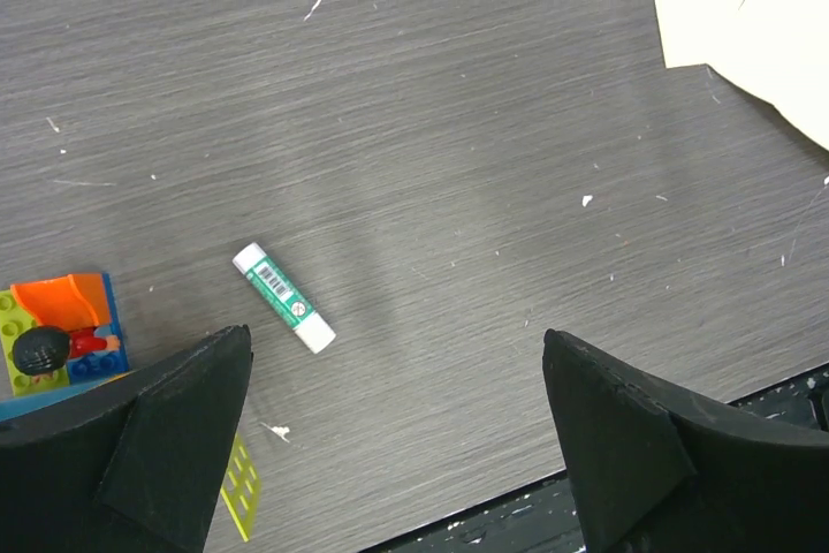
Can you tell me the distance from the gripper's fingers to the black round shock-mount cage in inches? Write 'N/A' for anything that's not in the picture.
N/A
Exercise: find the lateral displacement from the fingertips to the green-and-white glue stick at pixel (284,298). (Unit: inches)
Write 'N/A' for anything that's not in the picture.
2.9 in to the left
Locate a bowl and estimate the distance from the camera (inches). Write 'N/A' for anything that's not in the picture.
N/A
